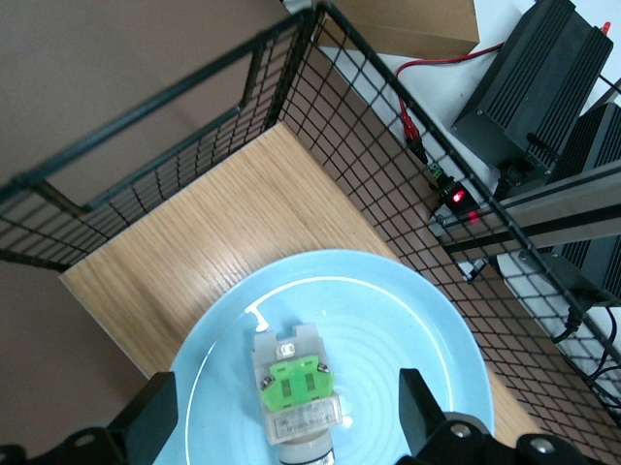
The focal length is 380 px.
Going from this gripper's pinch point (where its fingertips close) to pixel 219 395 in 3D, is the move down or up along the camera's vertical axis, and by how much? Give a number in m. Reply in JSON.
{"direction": "down", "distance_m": 0.020}

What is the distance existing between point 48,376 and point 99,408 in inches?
1.97

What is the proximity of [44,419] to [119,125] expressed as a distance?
0.306 metres

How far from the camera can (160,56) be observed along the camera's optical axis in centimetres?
38.5

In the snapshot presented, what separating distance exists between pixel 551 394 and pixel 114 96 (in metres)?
0.593

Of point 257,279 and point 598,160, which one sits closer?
point 257,279

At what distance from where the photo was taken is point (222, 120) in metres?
0.186

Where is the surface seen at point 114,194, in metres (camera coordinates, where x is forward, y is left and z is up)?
(0.166, 0.089, 0.019)

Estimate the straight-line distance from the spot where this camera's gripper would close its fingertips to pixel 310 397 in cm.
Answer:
2.2

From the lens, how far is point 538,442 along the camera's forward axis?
96 millimetres

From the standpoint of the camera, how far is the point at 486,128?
43.3 centimetres

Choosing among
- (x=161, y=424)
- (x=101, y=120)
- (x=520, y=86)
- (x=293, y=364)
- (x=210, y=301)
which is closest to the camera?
(x=161, y=424)

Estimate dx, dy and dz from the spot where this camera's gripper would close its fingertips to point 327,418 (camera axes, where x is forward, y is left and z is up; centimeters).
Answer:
(1.3, -1.7, -2.4)

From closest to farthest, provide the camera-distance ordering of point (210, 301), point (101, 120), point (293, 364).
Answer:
1. point (293, 364)
2. point (210, 301)
3. point (101, 120)

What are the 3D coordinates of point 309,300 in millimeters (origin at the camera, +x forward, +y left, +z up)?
(216, 3, -37)

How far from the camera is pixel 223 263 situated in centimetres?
21.1

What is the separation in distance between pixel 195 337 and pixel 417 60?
0.444 m

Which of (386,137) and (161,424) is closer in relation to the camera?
(161,424)

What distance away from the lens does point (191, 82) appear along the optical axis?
0.134 meters

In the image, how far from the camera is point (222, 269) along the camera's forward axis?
0.210 m

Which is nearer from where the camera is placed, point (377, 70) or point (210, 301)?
point (377, 70)

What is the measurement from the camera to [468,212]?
43.6 centimetres

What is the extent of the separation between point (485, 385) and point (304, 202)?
0.152 metres

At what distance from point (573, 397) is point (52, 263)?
1.828 feet

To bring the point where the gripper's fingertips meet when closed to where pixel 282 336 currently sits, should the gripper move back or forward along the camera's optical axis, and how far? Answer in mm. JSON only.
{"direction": "forward", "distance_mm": 44}

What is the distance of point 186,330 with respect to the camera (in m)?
0.199

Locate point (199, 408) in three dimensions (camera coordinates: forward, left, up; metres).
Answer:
(0.188, 0.057, -0.087)
